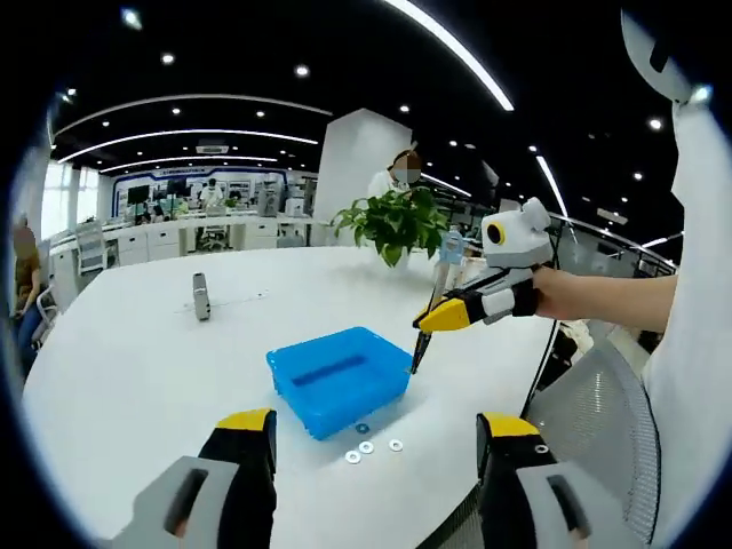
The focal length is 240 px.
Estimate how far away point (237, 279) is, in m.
0.621
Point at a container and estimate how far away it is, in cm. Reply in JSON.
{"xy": [334, 378], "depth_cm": 32.6}
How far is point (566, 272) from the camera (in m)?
0.218
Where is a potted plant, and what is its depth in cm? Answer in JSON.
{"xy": [403, 222], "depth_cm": 71.1}
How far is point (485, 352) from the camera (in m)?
0.456
